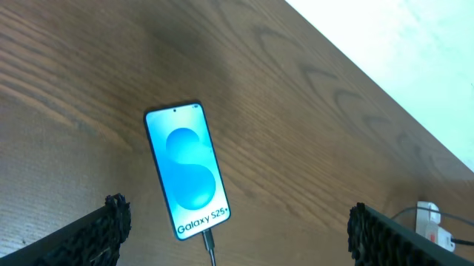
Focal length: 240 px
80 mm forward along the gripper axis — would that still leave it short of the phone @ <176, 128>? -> Yes
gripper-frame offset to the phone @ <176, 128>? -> Left by 75 mm / down by 51 mm / forward by 194 mm
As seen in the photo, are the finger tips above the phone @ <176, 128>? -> No
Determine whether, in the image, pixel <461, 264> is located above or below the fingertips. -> Below
